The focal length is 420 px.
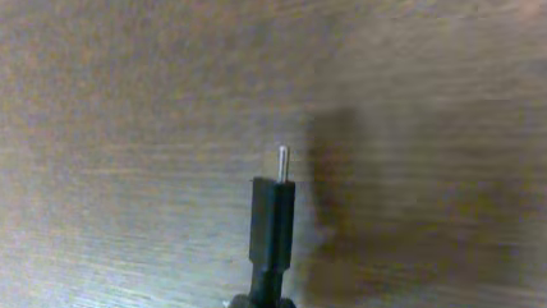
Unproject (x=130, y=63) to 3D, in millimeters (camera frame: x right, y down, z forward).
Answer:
(-43, -27, 124)

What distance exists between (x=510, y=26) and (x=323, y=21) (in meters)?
0.035

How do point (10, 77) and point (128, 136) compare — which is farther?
point (10, 77)

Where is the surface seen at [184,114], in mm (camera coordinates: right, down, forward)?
(-25, -11, 115)

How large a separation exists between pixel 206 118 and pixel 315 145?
33 mm

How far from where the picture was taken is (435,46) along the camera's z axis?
7.6 cm

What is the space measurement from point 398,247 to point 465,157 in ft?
0.076

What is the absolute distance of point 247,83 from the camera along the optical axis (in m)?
0.101

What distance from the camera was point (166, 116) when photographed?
0.119m

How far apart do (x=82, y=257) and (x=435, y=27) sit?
0.486 feet

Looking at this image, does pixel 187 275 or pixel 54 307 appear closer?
pixel 187 275

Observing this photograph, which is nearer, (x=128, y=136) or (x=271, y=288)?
(x=271, y=288)

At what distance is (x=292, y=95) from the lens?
9.5cm

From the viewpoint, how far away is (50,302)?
18.3cm

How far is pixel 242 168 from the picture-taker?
4.19 inches

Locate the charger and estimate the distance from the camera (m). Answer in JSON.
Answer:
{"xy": [272, 224], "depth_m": 0.086}

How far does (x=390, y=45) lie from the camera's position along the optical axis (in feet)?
0.263

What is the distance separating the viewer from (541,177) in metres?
0.070
